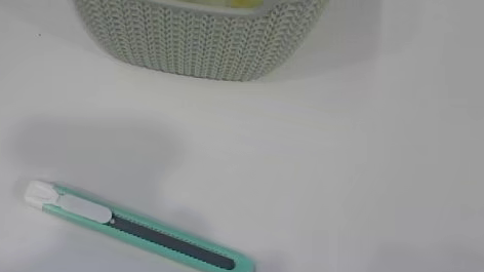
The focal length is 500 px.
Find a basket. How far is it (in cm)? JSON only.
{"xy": [198, 29], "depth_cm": 25.5}
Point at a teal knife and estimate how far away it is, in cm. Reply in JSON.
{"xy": [142, 232], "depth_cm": 26.9}
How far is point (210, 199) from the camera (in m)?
0.29
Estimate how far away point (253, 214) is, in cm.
28.4
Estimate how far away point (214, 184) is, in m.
0.29
